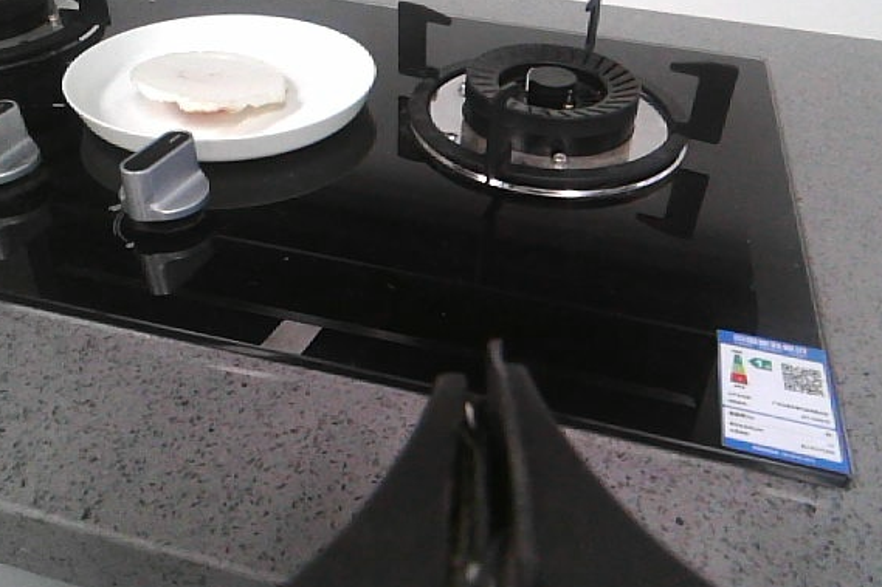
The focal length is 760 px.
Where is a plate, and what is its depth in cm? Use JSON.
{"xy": [327, 68], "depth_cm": 51.7}
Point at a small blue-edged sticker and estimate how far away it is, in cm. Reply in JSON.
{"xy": [775, 384], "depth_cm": 31.6}
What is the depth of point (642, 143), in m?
0.468
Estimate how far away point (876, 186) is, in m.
0.472
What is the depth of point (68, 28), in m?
0.548
